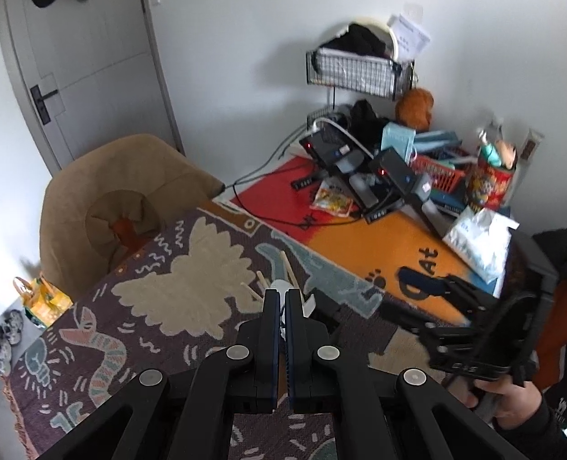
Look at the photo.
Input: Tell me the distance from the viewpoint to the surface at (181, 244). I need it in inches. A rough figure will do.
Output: 22
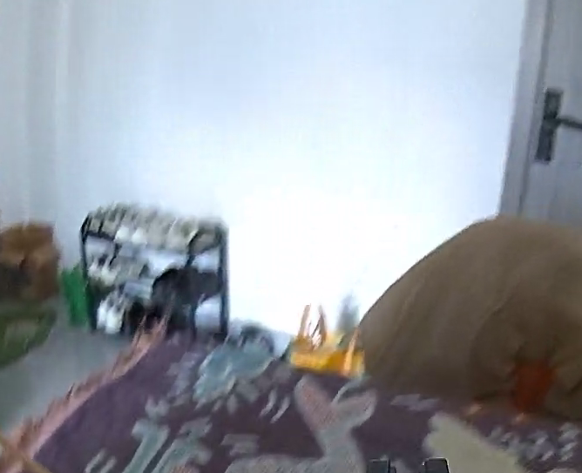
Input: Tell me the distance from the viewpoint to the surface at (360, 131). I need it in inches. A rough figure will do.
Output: 70
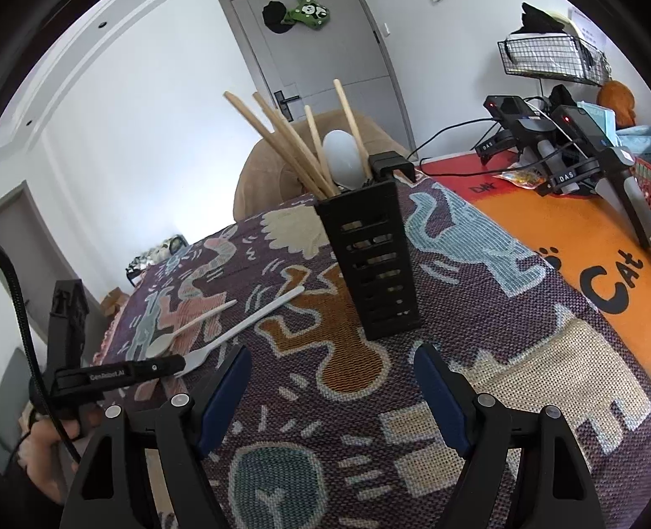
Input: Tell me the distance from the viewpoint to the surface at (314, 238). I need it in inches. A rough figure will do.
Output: 14
